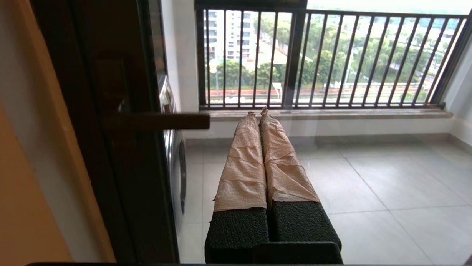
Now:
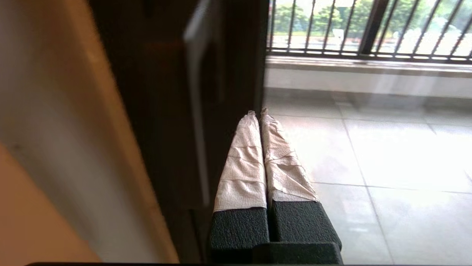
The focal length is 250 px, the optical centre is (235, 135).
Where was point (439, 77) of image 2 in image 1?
[347, 119]
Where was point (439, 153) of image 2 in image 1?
[354, 180]
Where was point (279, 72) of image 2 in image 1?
[218, 124]
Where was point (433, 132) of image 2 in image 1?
[349, 164]
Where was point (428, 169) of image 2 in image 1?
[347, 195]
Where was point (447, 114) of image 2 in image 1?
[358, 148]
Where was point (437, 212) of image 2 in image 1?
[357, 230]
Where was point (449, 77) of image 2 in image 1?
[353, 120]
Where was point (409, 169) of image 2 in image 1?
[333, 196]
